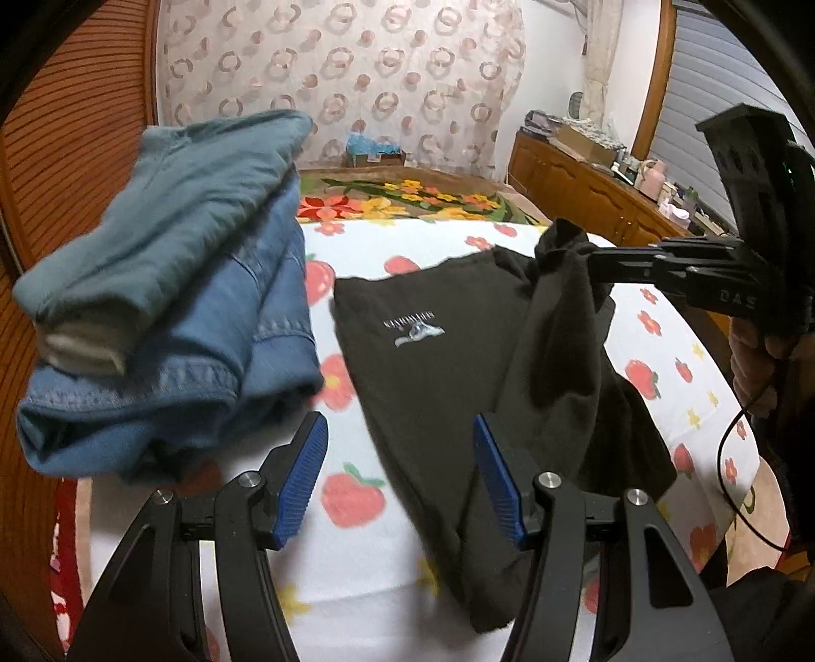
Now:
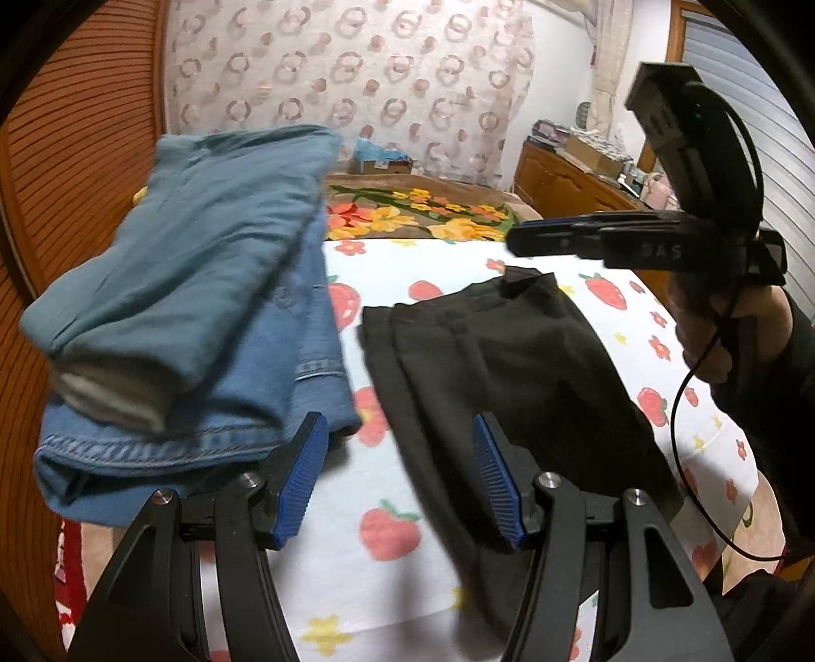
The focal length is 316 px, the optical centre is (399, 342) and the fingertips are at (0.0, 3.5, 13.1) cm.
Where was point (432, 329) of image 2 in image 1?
[407, 302]
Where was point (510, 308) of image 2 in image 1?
[491, 284]
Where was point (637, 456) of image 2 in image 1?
[620, 430]
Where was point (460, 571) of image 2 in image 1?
[426, 544]
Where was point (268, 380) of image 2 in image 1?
[224, 327]
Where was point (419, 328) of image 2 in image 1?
[393, 301]
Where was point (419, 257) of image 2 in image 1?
[397, 235]
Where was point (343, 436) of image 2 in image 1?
[304, 394]
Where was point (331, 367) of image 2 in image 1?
[294, 327]
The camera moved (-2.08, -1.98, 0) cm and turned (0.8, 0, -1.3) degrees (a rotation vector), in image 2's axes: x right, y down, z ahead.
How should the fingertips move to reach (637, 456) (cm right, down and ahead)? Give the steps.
Match in image 1: (620, 430)
Lens distortion: too large to triangulate
Estimated depth ≈ 15.8 cm
Right of the camera ≈ 16.1 cm
Down from the camera ≈ 7.8 cm
Offset = (right, down, depth) − fingertips = (16.1, 7.8, 15.8) − (0.0, 3.5, 13.1) = (16.1, 4.3, 2.7) cm
Between the fingers? no
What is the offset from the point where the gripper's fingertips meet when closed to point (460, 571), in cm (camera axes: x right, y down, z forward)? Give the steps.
Match in image 1: (426, 544)
Lens distortion: too large to triangulate
Estimated depth ≈ 13.4 cm
Right of the camera ≈ 3.2 cm
Down from the camera ≈ 12.3 cm
Offset = (right, down, depth) − fingertips = (3.2, 12.3, 13.4) − (0.0, 3.5, 13.1) = (3.2, 8.8, 0.3) cm
Between the fingers? no
